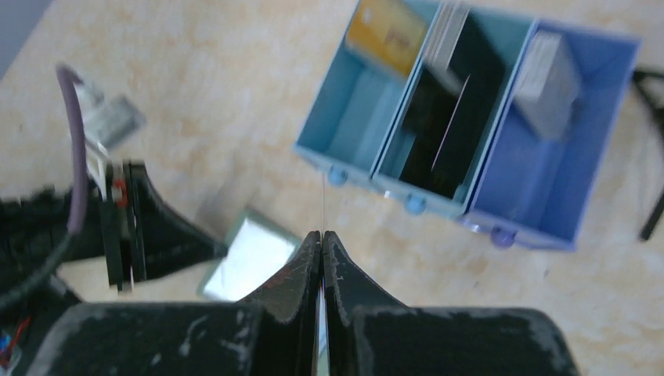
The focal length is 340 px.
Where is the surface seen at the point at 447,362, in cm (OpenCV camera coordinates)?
(1.0, 1.5, 3.0)

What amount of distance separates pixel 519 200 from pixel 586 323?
116 mm

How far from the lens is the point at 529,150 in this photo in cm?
31.3

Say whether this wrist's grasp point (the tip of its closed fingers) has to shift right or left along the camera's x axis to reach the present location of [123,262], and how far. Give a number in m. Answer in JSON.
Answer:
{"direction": "left", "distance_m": 0.167}

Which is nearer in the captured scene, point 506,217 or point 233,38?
point 506,217

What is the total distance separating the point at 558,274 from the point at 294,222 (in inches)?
9.96

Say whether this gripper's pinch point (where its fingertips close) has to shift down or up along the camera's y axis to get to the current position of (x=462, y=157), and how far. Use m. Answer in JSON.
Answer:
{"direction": "up", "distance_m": 0.050}

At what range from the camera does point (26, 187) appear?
1.479ft

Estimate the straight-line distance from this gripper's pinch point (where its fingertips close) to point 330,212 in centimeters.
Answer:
20.4

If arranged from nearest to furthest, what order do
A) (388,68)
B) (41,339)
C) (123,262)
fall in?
(123,262) → (388,68) → (41,339)

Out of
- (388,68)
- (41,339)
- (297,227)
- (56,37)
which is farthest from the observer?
(56,37)

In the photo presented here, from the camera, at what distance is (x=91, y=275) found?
1.330 ft

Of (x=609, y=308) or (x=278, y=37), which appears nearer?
(x=609, y=308)

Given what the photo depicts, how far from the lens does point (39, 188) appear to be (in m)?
0.45

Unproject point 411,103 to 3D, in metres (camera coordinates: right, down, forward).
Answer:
(0.067, -0.074, 0.287)

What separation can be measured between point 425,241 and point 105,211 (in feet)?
0.90

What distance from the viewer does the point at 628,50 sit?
0.834 ft

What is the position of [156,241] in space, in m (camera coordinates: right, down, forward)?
(-0.156, 0.046, 0.299)

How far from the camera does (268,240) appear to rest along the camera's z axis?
362mm

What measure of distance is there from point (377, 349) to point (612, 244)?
14.06 inches

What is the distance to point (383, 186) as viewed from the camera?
11.56 inches

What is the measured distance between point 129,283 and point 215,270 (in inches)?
3.99

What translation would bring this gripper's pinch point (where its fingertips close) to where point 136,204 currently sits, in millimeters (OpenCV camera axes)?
(-154, -9, 123)

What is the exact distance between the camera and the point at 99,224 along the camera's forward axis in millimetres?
260

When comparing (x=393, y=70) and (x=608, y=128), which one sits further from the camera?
(x=393, y=70)

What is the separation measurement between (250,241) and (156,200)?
110 millimetres

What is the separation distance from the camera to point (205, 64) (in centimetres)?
41.9
